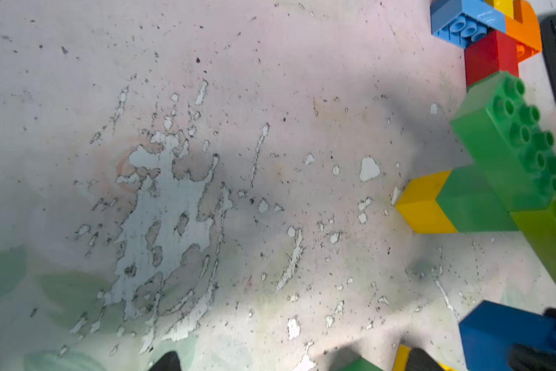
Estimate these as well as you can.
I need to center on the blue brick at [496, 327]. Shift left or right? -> right
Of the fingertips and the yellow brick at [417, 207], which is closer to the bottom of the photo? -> the fingertips
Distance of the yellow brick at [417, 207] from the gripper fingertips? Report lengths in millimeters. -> 153
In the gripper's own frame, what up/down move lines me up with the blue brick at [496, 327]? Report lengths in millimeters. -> 48 down
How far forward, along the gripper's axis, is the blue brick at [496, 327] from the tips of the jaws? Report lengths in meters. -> 0.049
